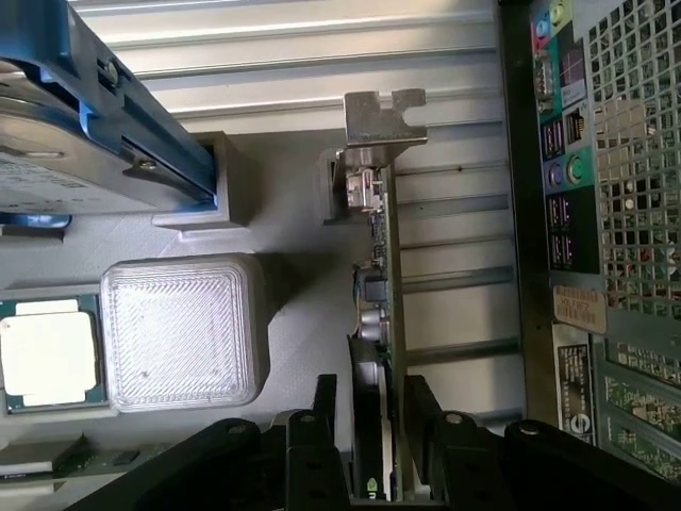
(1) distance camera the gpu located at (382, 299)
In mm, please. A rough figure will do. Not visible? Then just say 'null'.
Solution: 144 millimeters
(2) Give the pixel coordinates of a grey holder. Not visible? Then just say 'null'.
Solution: (335, 198)
